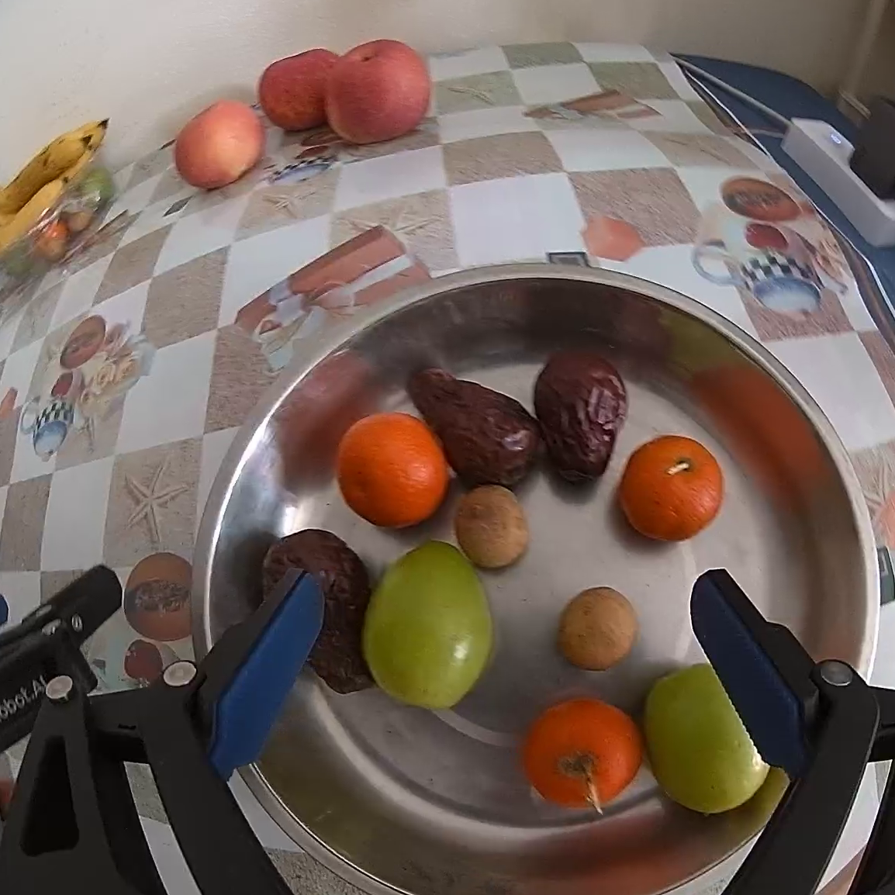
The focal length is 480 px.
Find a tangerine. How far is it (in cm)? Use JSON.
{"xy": [391, 464], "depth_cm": 15.0}
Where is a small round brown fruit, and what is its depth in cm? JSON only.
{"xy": [490, 523], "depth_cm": 15.4}
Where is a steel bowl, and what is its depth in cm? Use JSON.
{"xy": [421, 806], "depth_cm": 13.1}
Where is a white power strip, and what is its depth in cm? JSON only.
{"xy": [822, 152], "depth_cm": 24.3}
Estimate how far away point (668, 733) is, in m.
0.119
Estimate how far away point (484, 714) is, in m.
0.148
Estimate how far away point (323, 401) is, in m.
0.176
